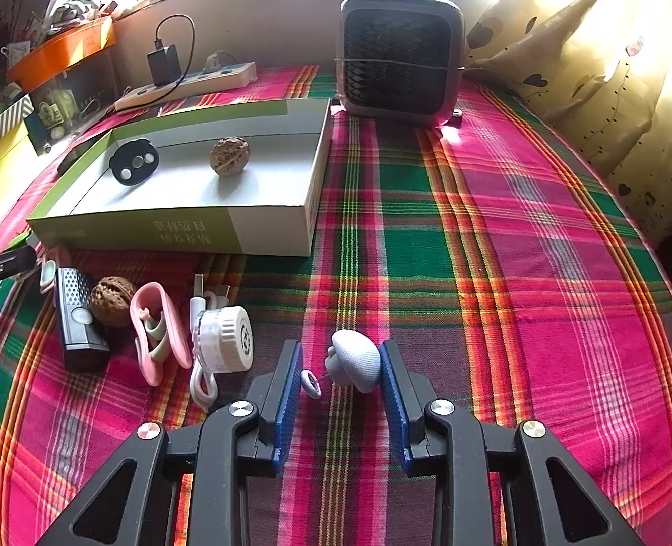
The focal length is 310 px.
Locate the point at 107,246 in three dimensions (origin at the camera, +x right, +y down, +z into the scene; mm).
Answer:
(-157, -18, 170)

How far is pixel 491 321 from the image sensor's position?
0.139 meters

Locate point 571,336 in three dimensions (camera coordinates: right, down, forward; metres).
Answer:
(0.127, 0.034, 0.129)

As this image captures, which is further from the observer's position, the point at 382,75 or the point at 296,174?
the point at 382,75

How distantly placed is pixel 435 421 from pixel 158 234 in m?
0.165

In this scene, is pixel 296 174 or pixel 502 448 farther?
pixel 296 174

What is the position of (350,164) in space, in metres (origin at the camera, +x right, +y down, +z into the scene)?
(0.011, -0.082, 0.226)

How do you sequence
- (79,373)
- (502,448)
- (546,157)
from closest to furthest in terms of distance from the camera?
(502,448) → (79,373) → (546,157)

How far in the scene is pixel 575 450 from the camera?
9.1 cm

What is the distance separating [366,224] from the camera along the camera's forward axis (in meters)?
0.183

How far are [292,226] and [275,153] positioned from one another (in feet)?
0.382

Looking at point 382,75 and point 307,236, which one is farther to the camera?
point 382,75

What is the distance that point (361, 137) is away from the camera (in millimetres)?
254

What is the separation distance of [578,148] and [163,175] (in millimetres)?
707

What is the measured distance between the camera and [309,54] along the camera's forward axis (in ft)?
1.523

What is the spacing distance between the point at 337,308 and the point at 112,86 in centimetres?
73.9

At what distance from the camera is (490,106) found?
1.116ft

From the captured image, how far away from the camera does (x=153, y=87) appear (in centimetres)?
38.8

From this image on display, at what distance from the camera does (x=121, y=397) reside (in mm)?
115

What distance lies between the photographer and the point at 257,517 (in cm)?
8.8

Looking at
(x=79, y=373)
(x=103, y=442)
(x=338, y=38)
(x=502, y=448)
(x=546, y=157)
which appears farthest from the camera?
(x=546, y=157)

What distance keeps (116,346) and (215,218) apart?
89 millimetres

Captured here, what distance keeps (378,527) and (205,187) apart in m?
0.232
